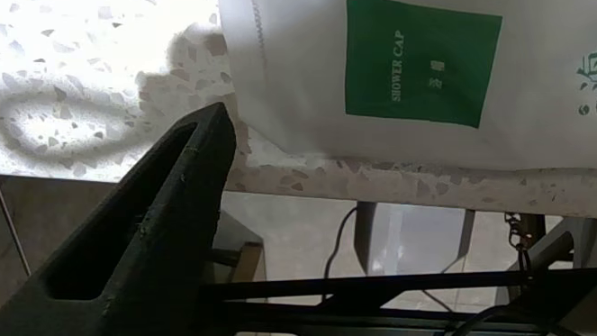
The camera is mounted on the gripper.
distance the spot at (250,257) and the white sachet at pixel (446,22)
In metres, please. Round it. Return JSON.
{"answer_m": 1.33}
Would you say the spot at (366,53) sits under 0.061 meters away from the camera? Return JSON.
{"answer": false}
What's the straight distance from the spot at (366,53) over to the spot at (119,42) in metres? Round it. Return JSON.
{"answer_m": 0.06}
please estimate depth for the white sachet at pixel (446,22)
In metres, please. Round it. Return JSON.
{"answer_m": 0.12}
